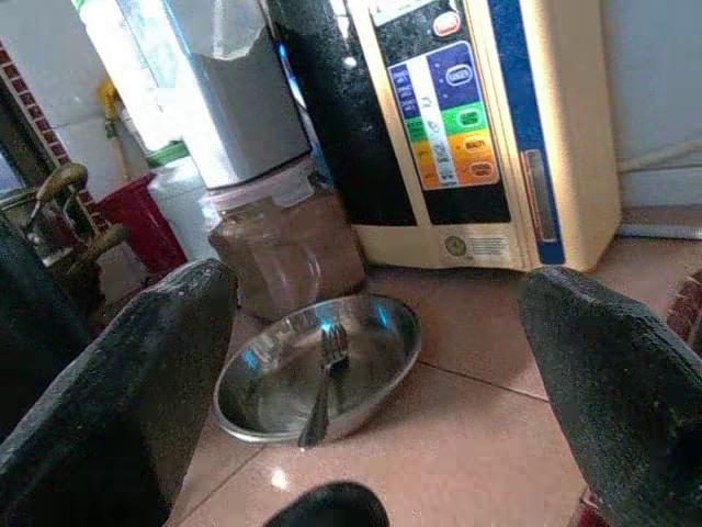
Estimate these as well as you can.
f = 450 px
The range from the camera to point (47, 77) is 0.656 m.
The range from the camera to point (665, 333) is 0.066 m.
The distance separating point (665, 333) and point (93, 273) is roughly 0.566 m.
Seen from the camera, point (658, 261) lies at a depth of 0.333 m.
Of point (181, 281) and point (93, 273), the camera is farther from point (93, 273).
